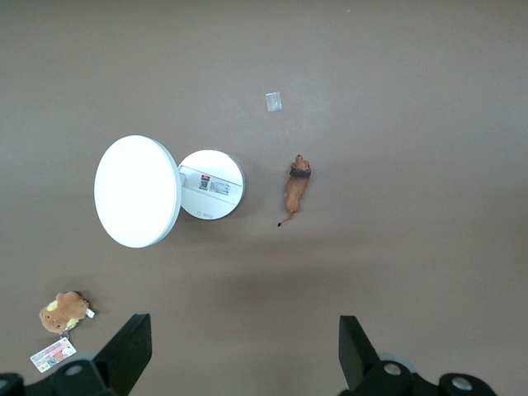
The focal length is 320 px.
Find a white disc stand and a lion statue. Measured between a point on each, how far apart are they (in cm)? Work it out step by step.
White disc stand: at (211, 182), depth: about 53.7 cm
Lion statue: at (295, 188), depth: about 52.5 cm
Gap in the image plane: about 14.0 cm
Depth gap = 53.7 - 52.5 = 1.2 cm
Total distance = sqrt(gap in the image plane^2 + depth gap^2) = sqrt(14.0^2 + 1.2^2) = 14.1 cm
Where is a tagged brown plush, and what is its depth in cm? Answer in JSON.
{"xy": [63, 310], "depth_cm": 56.6}
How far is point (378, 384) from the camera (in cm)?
9.7
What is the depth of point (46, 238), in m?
0.587
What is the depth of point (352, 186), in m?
0.559
